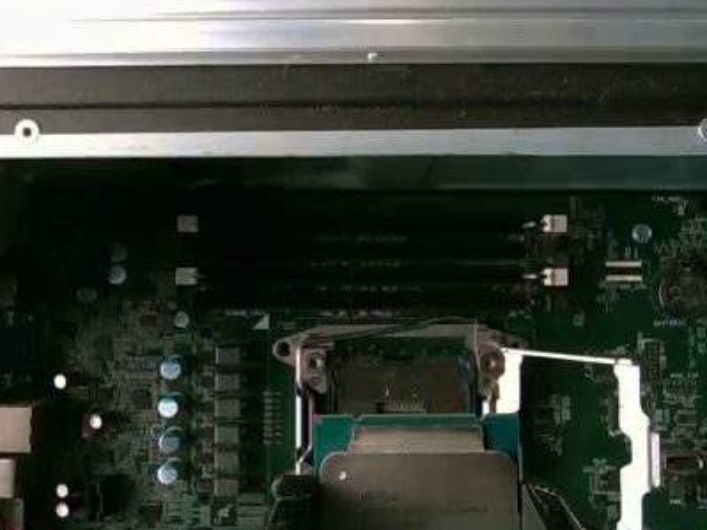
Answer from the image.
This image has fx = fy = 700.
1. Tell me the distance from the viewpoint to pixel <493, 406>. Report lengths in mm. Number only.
277
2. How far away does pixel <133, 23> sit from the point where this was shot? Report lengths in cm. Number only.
31.1
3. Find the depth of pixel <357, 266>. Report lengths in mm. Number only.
286
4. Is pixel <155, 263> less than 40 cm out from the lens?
Yes.
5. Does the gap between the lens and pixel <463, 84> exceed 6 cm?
Yes.
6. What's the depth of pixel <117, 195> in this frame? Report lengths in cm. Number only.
29.2
